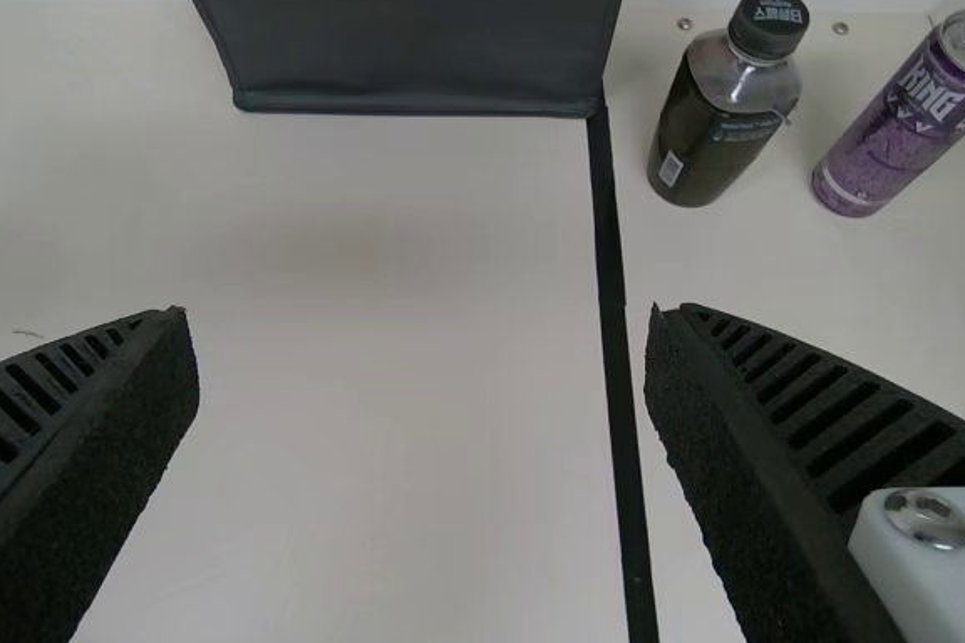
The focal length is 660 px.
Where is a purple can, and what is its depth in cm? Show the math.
Pixel: (920, 116)
Opposite edges: (884, 87), (952, 144)
Size in the image = √((952 − 884)² + (144 − 87)²) = 89 px
Actual size ≈ 5.5 cm
Depth = focal length × actual size ÷ size in the image = 660 × 5.5 ÷ 89 = 40.8 cm
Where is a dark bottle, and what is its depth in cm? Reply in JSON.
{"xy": [727, 108], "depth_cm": 39.7}
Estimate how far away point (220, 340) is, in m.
0.461
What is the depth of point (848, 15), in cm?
60.0
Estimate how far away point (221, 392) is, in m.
0.446
